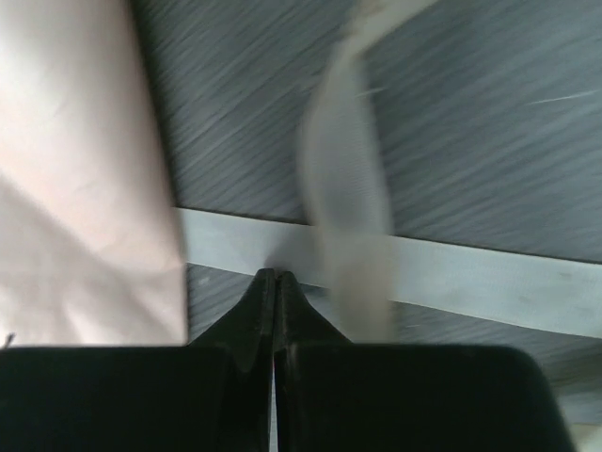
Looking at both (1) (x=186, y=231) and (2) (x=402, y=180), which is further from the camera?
(1) (x=186, y=231)

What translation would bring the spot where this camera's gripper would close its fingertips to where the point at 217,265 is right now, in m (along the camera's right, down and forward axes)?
(-0.022, -0.005, 0.005)

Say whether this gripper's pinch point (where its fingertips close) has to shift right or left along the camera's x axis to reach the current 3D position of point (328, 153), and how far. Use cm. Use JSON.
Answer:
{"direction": "right", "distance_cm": 1.8}

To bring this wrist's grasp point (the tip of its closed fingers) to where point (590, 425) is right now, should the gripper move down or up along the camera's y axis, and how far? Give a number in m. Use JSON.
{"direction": "down", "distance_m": 0.044}

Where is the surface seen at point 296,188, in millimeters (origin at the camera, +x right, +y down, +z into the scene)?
(-1, -12, 132)

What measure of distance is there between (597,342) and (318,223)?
0.089m

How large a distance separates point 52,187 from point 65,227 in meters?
0.017

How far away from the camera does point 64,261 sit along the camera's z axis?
0.533 feet

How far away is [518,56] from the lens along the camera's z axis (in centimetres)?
10.2

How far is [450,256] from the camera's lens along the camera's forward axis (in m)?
0.126

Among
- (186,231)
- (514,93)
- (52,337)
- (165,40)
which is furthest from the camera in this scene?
(52,337)

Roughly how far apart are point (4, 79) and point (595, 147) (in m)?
0.177

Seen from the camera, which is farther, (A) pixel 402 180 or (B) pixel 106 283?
(B) pixel 106 283

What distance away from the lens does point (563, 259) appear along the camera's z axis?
0.381ft

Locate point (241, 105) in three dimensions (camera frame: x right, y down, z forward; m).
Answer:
(-0.019, -0.038, 0.127)

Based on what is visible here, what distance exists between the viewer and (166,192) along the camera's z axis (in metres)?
0.146

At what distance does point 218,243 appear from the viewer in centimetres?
15.0

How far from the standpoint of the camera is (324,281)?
142 mm

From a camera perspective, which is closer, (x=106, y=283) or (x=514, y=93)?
(x=514, y=93)

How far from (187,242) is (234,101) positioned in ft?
0.188

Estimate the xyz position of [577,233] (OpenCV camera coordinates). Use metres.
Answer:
(0.075, 0.002, 0.113)

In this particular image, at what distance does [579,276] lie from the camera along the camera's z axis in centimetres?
11.6

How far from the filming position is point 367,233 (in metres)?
0.130

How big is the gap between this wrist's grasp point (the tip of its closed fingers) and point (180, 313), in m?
0.045

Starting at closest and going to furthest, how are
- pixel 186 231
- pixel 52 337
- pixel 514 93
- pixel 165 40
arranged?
pixel 514 93 < pixel 165 40 < pixel 186 231 < pixel 52 337

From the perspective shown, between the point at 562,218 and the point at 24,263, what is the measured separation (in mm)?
196

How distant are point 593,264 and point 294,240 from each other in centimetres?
8.6
